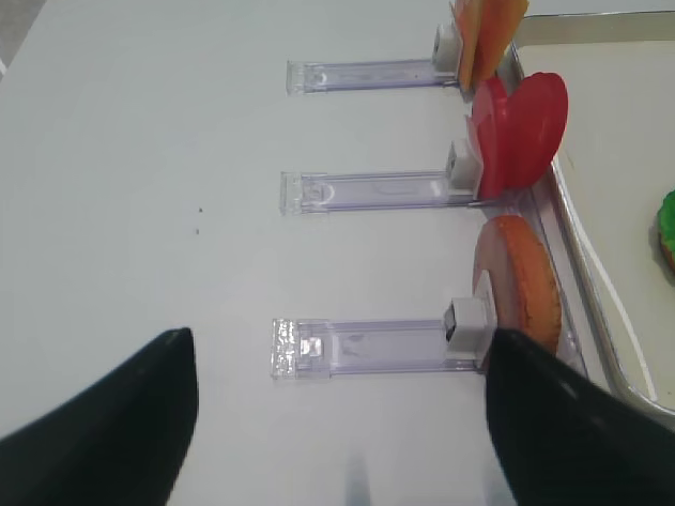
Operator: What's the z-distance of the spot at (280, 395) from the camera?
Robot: 319 millimeters.
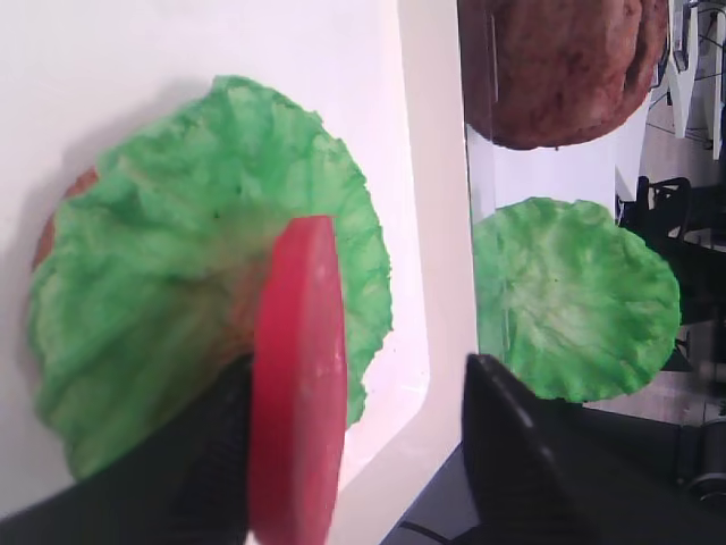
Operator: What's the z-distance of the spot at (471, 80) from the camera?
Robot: 248 millimeters.
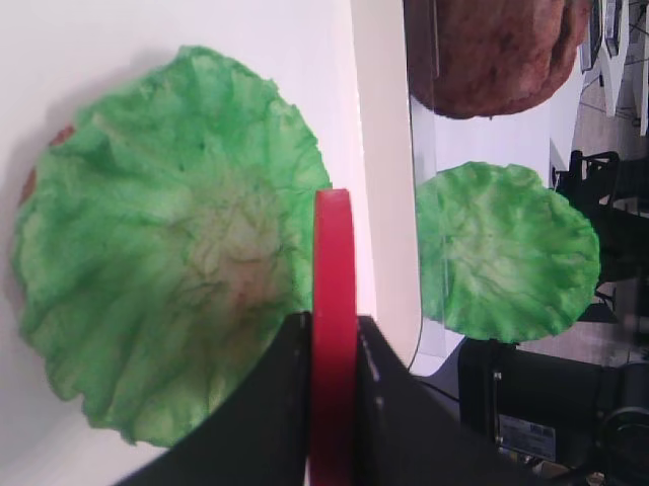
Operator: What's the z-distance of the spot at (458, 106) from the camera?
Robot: 253 millimeters.
